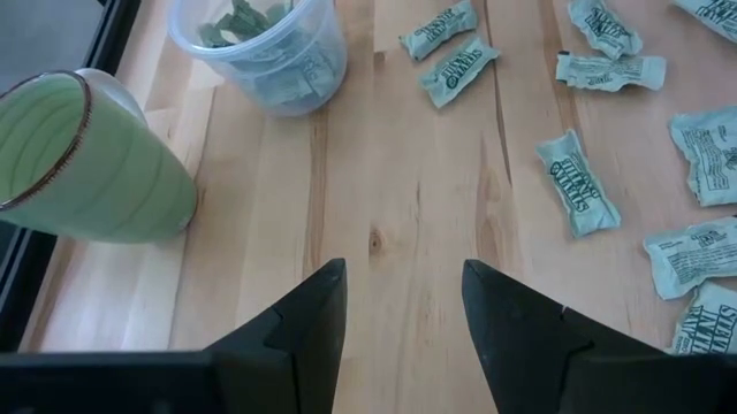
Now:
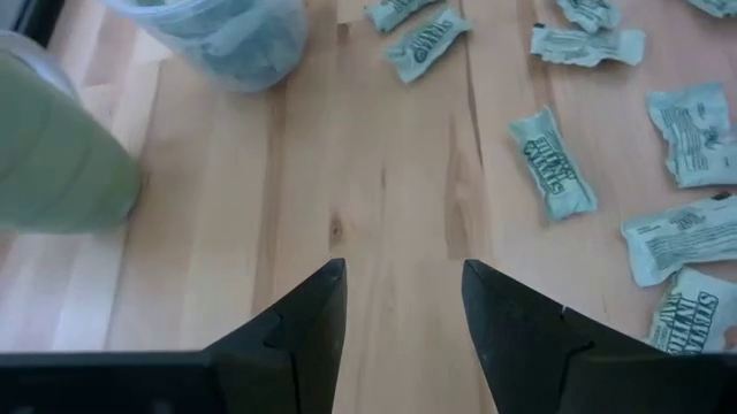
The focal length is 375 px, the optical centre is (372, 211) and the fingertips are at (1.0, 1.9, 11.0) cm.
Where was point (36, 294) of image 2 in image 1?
[106, 299]
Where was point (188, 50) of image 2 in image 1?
[242, 80]
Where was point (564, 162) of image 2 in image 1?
[588, 182]
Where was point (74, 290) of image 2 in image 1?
[140, 295]
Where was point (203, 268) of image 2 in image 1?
[254, 276]
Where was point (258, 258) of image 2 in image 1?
[304, 267]
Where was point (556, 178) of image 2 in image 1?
[581, 196]
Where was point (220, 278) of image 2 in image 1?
[270, 285]
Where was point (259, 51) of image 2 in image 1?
[305, 79]
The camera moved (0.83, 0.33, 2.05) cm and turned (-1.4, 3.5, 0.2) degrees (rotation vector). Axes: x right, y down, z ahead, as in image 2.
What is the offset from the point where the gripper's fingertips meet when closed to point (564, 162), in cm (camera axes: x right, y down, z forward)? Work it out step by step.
In image 1: (588, 182)
Lens distortion: small
Without the rotation = (588, 182) rotated by (1.4, -3.5, -0.2) degrees = (559, 173)
Parallax in y = 173 - 162 = 11 px
Pixels from centre = 173 - 211 = -38 px
Depth = (focal length × move down - pixels from centre × move ahead) / parallax = (375 × 0.33 - (-38) × 2.05) / 11 = (123.75 - (-77.9)) / 11 = 201.65 / 11 = 18.3 cm
Right of the camera ≈ 9.5 cm
Down from the camera ≈ -2.4 cm
From the fingertips = (right, down, depth) - fingertips = (9.5, -2.4, 18.3) - (1.0, 1.9, 11.0) = (8.5, -4.3, 7.3) cm
Is that point where the fingertips would close? no
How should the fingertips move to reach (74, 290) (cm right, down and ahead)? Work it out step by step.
In image 1: (140, 295)
Lens distortion: small
Without the rotation = (140, 295) rotated by (1.4, -3.5, -0.2) degrees = (109, 290)
Parallax in x = 109 - 74 = 35 px
Pixels from centre = 109 - 372 = -263 px
Depth = (focal length × move right - pixels from centre × move ahead) / parallax = (375 × 0.83 - (-263) × 2.05) / 35 = (311.25 - (-539.15)) / 35 = 850.4 / 35 = 24.3 cm
Right of the camera ≈ -19.6 cm
Down from the camera ≈ 5.2 cm
From the fingertips = (right, down, depth) - fingertips = (-19.6, 5.2, 24.3) - (1.0, 1.9, 11.0) = (-20.6, 3.3, 13.3) cm
Is that point where the fingertips would close? no
